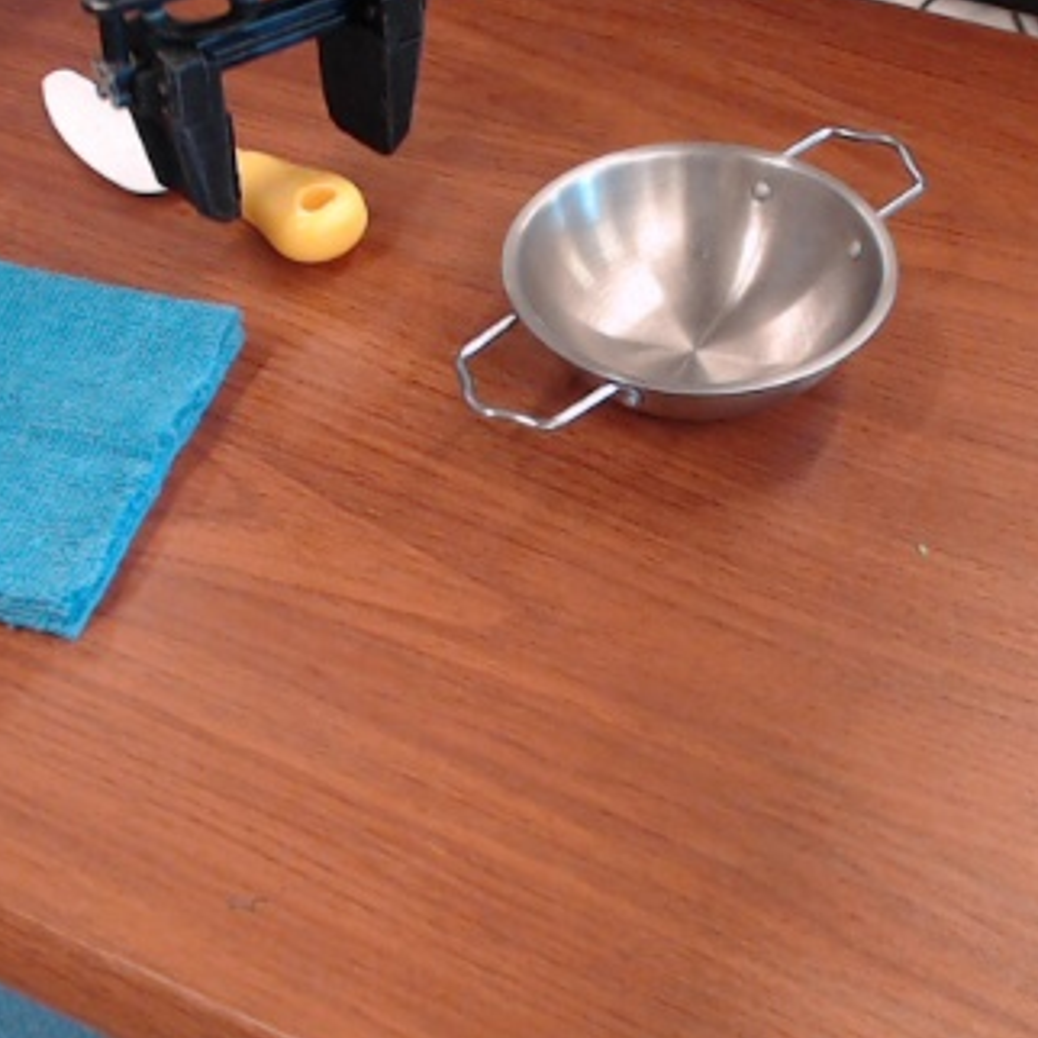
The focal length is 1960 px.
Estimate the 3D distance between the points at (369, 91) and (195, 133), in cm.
6.3
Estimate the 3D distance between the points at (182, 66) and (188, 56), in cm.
0.3
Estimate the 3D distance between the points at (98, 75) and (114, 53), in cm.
0.8
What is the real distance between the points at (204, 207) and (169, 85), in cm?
3.8
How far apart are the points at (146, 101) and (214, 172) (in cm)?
2.5
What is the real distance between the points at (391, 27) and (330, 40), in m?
0.029
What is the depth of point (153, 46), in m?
0.472
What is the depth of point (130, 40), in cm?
47.5
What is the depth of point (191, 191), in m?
0.495
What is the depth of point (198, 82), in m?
0.476
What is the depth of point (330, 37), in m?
0.532
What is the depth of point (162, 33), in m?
0.473
